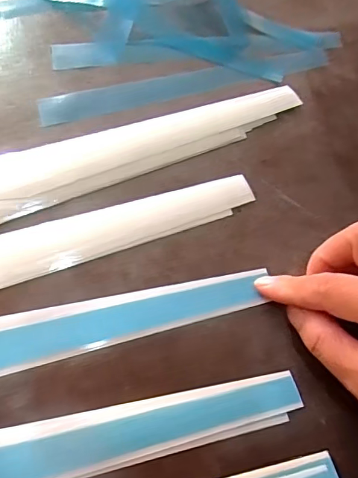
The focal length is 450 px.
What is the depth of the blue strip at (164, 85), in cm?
31.6
